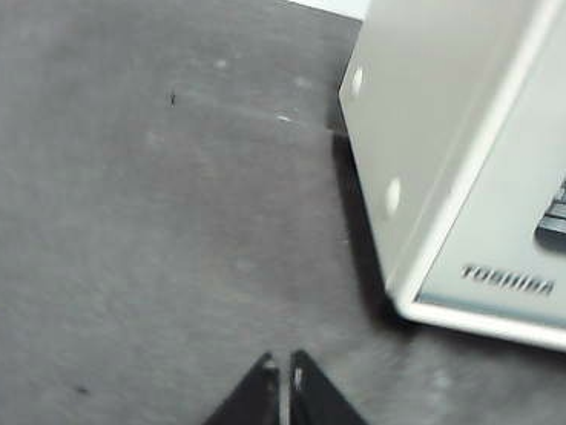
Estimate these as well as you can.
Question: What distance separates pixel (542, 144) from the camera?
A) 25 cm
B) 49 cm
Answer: A) 25 cm

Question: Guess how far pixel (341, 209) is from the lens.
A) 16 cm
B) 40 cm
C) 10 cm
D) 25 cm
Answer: B) 40 cm

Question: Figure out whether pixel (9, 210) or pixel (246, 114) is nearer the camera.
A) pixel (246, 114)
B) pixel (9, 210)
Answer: B) pixel (9, 210)

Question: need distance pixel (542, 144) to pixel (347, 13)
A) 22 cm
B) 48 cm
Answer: B) 48 cm

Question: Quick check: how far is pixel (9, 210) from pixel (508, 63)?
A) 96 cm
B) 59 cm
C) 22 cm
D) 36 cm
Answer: C) 22 cm

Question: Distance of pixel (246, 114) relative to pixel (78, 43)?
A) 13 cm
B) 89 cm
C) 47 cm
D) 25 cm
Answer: A) 13 cm

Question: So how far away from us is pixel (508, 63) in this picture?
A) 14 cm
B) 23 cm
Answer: B) 23 cm

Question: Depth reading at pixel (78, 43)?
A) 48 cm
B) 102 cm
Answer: A) 48 cm

